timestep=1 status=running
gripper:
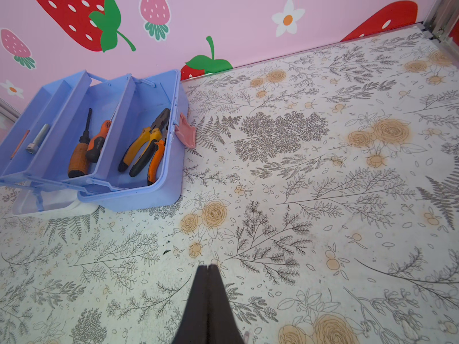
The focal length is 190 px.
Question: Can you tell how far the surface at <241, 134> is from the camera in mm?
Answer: Approx. 360 millimetres

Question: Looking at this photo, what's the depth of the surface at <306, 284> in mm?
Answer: Approx. 233 millimetres

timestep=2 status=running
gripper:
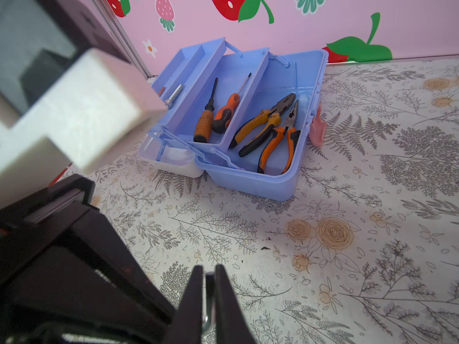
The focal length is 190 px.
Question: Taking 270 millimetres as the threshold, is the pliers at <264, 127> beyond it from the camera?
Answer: Yes

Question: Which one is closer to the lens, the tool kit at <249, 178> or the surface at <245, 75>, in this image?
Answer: The tool kit at <249, 178>

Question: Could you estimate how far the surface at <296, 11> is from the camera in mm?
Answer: Approx. 422 millimetres

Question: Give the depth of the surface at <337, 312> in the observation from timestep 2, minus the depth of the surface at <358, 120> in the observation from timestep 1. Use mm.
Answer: -104 millimetres

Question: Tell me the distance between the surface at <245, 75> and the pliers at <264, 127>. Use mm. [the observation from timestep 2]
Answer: Approx. 103 millimetres

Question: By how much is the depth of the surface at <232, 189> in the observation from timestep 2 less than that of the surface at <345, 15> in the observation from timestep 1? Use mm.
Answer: 75 millimetres

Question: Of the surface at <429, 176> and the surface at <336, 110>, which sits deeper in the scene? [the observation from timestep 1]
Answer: The surface at <336, 110>

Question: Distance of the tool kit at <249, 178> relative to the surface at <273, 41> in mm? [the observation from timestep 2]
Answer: Approx. 387 millimetres

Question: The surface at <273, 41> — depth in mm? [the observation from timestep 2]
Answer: Approx. 487 millimetres

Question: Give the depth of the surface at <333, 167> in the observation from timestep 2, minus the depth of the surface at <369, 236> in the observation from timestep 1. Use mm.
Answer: 65 millimetres

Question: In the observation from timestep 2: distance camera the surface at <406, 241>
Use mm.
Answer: Approx. 240 millimetres

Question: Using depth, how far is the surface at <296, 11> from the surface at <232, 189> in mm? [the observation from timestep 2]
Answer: Approx. 383 millimetres

